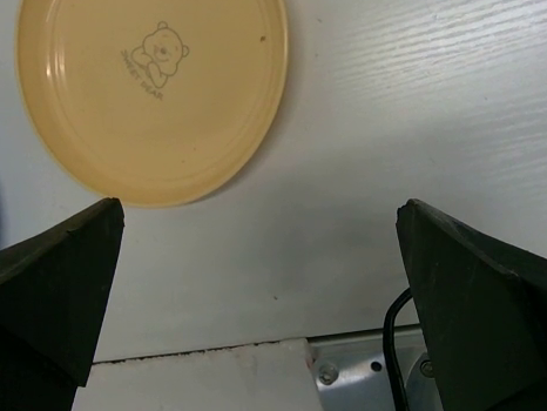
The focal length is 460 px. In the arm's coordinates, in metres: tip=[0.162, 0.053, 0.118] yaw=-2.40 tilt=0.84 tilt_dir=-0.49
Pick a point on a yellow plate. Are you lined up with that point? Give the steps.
Yellow plate: pixel (153, 32)
Going straight down, the gripper lands at: (339, 160)
Gap right in the image ≈ -0.122 m
Gap up in the image ≈ 0.082 m
Image right, in the arm's axes = (cos(yaw), sin(yaw)) = (cos(-2.40), sin(-2.40)) = (-0.737, -0.675)
Image up, in the arm's axes = (-sin(yaw), cos(yaw)) = (0.675, -0.737)
Move = gap right × image right + gap up × image up = -0.122 × (-0.737, -0.675) + 0.082 × (0.675, -0.737) = (0.145, 0.022) m
Goal = tip + move = (0.162, 0.053) + (0.145, 0.022) = (0.307, 0.075) m
Distance to move = √(0.145² + 0.022²) = 0.147 m
Lined up (within 0.02 m)? 0.147 ≥ 0.02, so no
